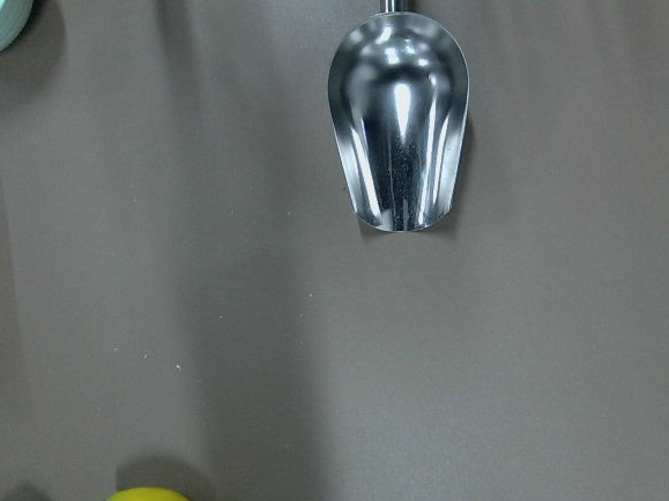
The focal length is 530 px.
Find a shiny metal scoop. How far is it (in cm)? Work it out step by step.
Pixel: (398, 84)
Edge pixels: (328, 96), (467, 96)
Apparent size = 467 - 328 = 139 px
True size ~ 9.5 cm
Depth = focal length * true size / apparent size = 530 * 9.5 / 139 = 36.2 cm
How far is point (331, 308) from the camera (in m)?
0.396
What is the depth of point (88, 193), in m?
0.416
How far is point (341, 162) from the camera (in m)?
0.377
